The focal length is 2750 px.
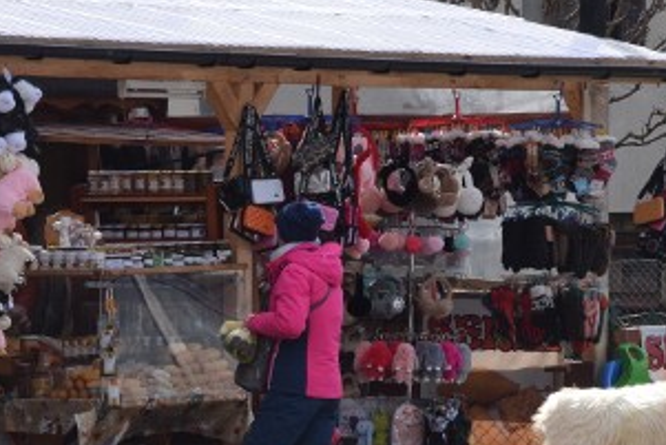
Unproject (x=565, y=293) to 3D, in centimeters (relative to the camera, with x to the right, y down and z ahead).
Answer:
(139, 42, 1650)

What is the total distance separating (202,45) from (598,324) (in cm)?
377

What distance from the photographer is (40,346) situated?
14.1 meters

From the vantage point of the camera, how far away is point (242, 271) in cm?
1489

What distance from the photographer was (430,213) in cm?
1606

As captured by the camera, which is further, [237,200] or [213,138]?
[213,138]

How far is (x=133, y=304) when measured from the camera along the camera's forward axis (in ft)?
47.0

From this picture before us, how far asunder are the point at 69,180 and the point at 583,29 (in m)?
3.93

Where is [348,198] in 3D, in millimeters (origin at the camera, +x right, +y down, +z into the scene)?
(87, -137, 15505)

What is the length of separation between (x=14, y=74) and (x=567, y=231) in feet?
13.9

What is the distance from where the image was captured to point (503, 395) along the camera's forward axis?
55.5 ft

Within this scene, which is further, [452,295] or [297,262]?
[452,295]

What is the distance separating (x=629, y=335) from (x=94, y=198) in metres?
3.35

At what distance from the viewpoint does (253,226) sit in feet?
48.3

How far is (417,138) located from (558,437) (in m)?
5.17

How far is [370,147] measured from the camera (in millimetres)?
16084

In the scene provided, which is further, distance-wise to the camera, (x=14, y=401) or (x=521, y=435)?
(x=521, y=435)

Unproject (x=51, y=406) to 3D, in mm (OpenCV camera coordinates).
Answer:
(-1429, 934, 13915)

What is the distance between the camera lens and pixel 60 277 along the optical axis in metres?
14.4

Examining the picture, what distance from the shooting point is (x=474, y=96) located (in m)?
18.4

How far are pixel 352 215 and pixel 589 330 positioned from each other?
6.14ft
